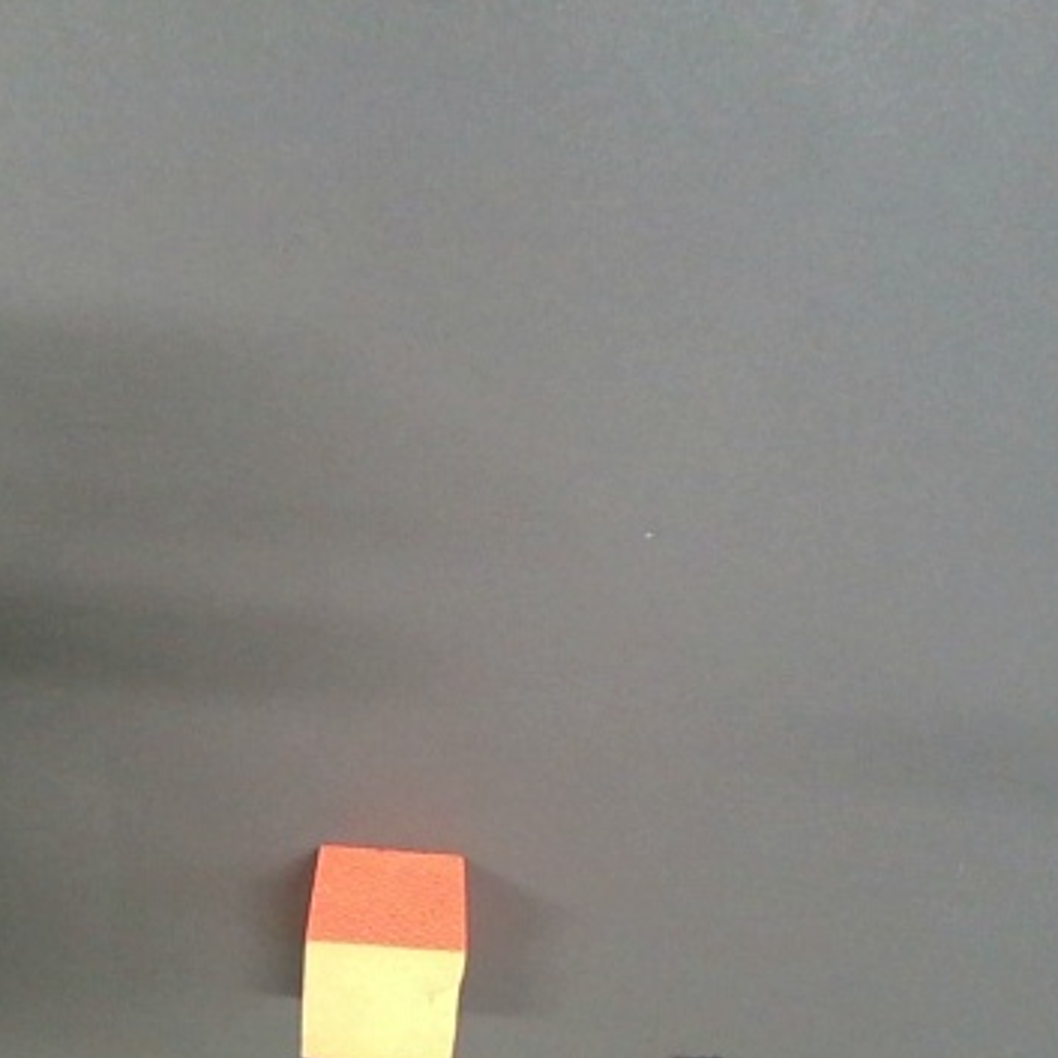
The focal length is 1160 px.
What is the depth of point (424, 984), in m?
0.44
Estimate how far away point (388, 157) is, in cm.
35.9
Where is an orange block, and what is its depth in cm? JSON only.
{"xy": [385, 963], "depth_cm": 43.6}
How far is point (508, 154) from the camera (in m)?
0.36
